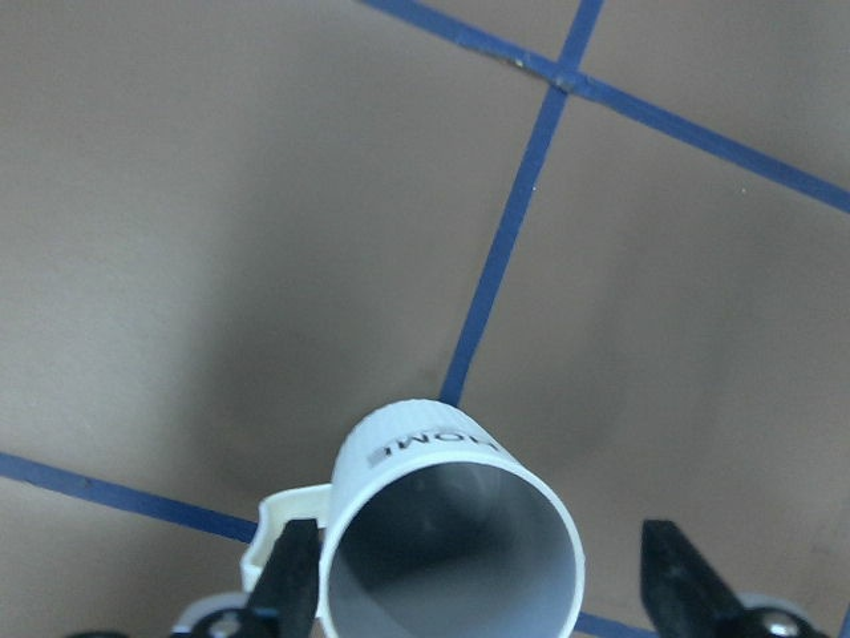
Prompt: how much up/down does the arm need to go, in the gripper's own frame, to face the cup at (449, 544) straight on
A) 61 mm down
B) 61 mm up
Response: A

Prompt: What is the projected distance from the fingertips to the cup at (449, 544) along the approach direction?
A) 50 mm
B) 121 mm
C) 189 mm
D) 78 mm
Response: B

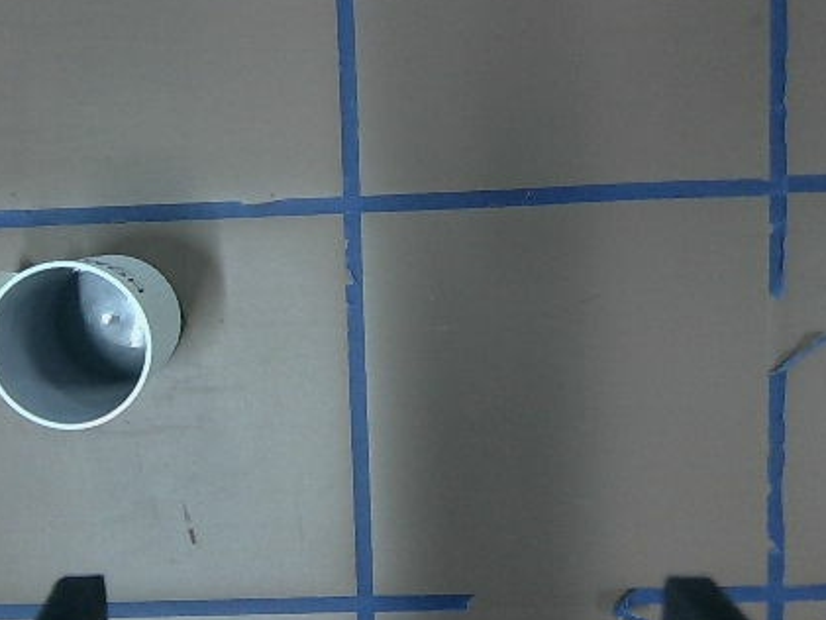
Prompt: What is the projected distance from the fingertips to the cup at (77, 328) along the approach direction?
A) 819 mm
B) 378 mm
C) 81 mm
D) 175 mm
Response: B

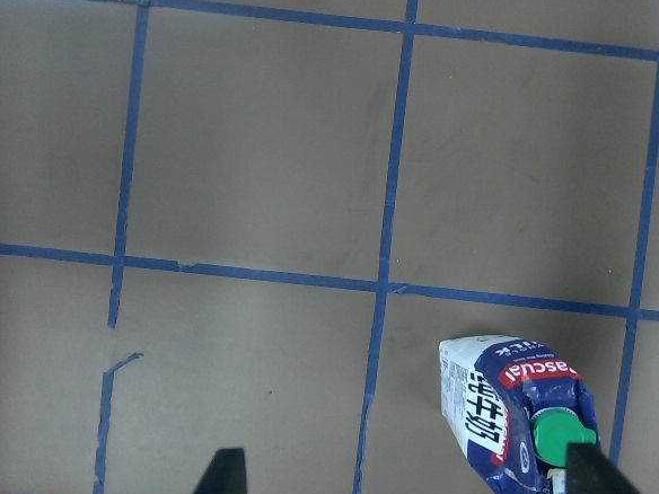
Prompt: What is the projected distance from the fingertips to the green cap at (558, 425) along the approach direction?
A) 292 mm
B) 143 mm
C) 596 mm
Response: B

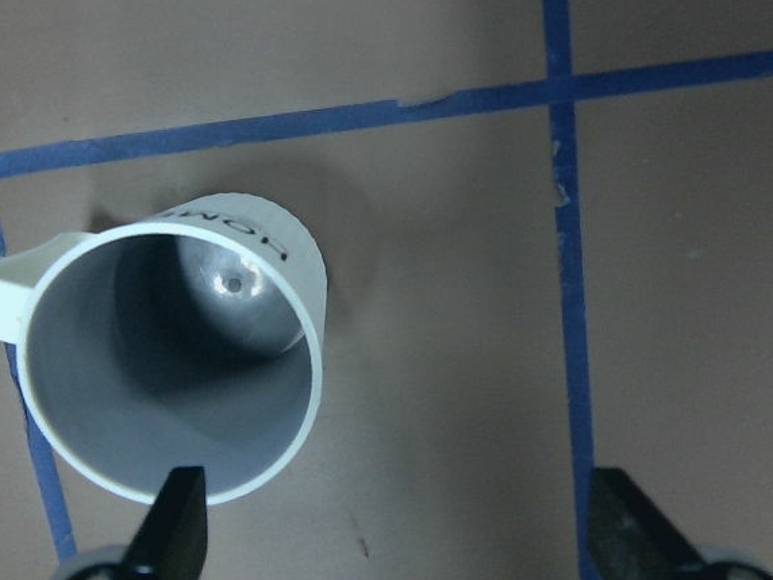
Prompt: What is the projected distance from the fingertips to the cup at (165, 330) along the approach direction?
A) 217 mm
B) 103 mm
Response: B

